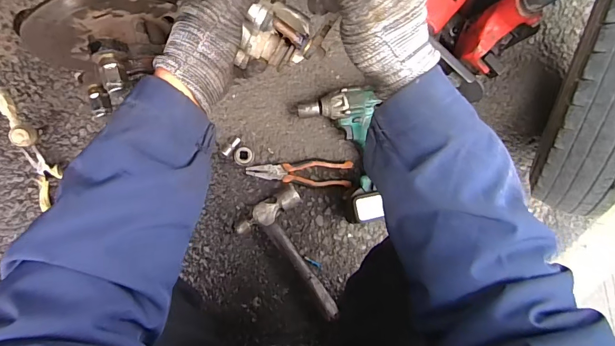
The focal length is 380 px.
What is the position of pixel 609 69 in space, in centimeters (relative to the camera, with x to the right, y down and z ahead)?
(32.8, -11.2, 40.9)

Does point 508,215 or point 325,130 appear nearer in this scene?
point 508,215

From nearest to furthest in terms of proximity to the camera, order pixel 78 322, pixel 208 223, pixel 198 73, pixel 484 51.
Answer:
pixel 78 322 → pixel 198 73 → pixel 484 51 → pixel 208 223

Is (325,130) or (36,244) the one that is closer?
(36,244)

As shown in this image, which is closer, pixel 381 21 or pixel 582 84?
pixel 381 21

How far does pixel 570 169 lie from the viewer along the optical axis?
48.7 centimetres

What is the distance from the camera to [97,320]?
0.244 m

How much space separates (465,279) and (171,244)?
0.224 m

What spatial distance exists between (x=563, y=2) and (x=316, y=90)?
22.87 inches

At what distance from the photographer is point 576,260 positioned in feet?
3.463

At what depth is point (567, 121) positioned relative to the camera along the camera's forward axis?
1.497ft

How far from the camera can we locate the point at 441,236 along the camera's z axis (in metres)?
0.285

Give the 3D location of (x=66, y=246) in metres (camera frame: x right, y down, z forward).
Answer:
(-0.157, 0.048, 0.244)

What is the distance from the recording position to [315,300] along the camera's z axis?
697mm

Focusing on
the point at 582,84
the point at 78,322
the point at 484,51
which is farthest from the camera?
the point at 484,51

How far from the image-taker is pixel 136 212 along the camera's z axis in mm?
260

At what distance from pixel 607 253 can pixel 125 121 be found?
4.055ft

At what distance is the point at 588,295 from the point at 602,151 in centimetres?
84.6

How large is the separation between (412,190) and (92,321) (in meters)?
0.233

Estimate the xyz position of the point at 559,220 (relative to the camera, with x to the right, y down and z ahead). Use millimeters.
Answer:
(555, 105, 828)

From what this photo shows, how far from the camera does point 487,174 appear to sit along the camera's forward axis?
274mm

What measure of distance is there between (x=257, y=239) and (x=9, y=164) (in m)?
0.446

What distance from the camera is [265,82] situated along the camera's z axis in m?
0.715
